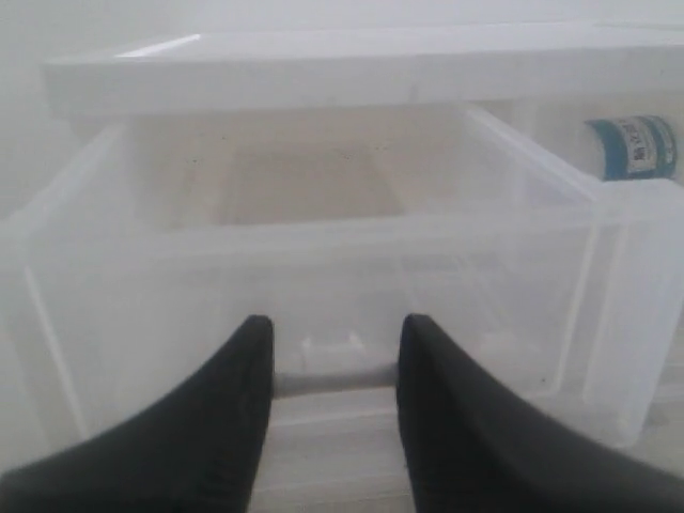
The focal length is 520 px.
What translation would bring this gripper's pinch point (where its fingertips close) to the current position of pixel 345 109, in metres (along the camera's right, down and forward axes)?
(0.001, -0.079, 0.083)

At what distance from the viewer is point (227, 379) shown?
3.59 inches

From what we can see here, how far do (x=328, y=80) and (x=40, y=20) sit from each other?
31.6 cm

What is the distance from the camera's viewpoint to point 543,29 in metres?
0.37

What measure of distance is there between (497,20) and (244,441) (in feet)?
1.33

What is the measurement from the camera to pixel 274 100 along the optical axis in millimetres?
194

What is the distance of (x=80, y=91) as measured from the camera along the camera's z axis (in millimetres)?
185

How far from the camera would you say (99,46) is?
1.333 ft

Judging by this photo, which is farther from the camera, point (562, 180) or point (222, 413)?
point (562, 180)

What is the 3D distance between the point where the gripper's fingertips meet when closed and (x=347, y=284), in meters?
0.11

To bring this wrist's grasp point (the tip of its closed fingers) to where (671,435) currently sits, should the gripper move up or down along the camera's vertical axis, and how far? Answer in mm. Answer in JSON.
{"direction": "down", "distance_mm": 77}

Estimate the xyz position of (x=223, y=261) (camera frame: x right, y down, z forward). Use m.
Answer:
(-0.049, 0.012, 0.222)

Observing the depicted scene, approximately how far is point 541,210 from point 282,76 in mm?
129

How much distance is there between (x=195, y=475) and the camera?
0.07m

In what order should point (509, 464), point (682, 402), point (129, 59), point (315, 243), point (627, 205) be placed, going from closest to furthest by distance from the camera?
1. point (509, 464)
2. point (129, 59)
3. point (315, 243)
4. point (627, 205)
5. point (682, 402)

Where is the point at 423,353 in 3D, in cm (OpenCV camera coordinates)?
(1.7, 2.4, 10.7)

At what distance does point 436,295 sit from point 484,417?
16.3 centimetres

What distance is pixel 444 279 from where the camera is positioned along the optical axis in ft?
0.76

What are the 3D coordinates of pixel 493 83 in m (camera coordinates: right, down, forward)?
(0.059, -0.057, 0.204)

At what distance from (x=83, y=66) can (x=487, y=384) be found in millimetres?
169

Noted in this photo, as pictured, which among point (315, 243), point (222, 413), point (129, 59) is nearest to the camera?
point (222, 413)

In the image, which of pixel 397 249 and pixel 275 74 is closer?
pixel 275 74

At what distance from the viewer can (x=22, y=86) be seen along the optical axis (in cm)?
41.4

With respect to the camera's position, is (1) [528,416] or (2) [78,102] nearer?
(1) [528,416]

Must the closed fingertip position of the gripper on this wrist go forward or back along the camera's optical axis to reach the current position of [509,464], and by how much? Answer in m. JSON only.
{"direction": "back", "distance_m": 0.055}

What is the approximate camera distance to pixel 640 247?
250 mm
